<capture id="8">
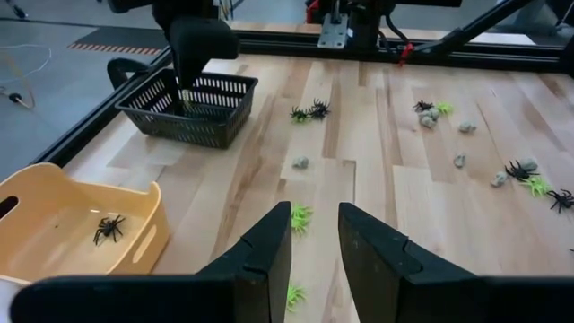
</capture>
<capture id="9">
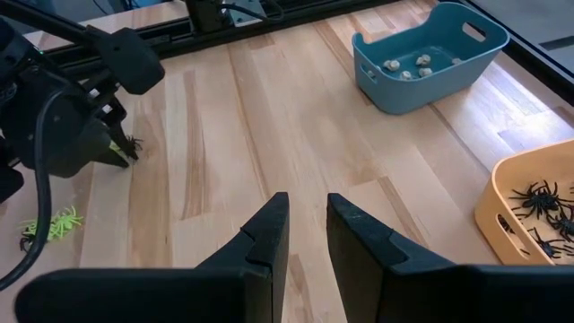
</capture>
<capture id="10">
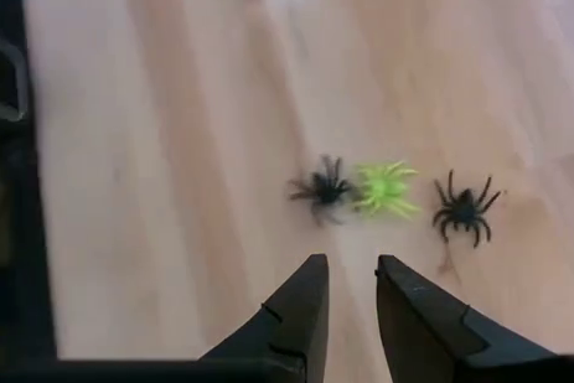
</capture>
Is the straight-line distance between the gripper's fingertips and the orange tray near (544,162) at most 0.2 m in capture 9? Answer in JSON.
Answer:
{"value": false}
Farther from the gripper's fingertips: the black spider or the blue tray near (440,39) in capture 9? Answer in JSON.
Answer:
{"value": "blue tray"}
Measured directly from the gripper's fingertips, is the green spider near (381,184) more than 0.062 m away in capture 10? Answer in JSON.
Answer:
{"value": true}
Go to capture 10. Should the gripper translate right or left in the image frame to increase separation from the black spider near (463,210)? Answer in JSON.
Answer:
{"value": "left"}
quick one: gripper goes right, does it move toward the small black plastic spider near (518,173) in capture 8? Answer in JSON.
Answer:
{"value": true}
